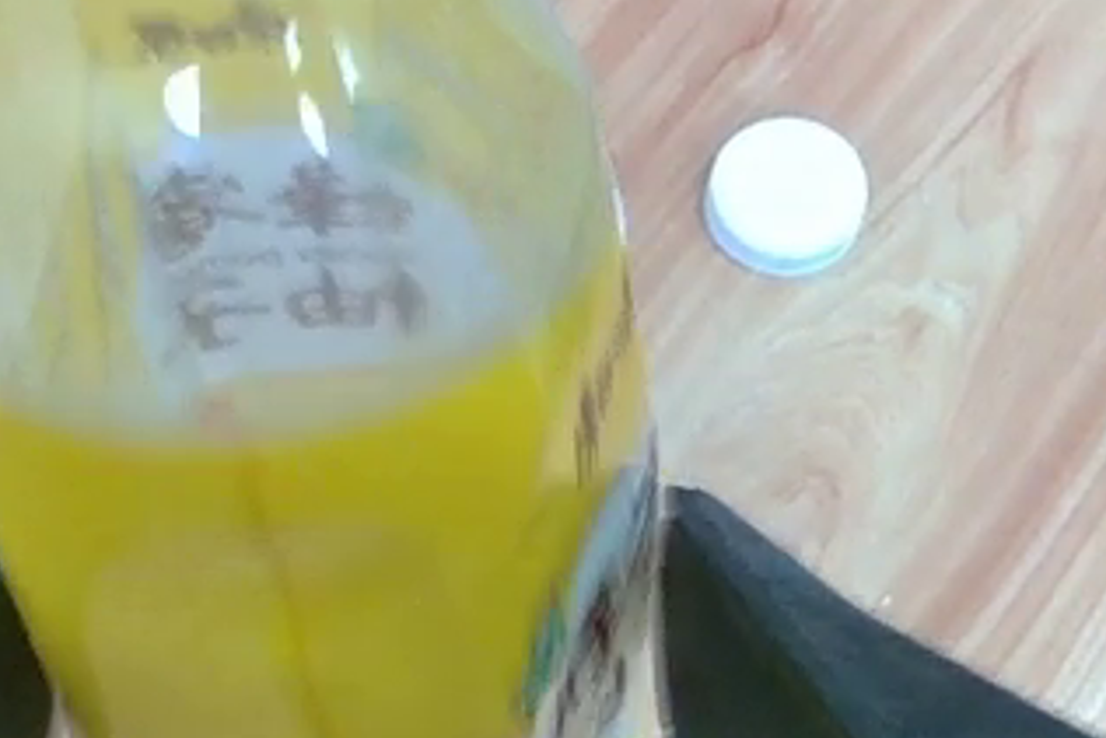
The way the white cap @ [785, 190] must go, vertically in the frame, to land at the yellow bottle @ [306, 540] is down.
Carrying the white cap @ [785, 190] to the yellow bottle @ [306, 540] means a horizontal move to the left in the frame.
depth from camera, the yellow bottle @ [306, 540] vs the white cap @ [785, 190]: closer
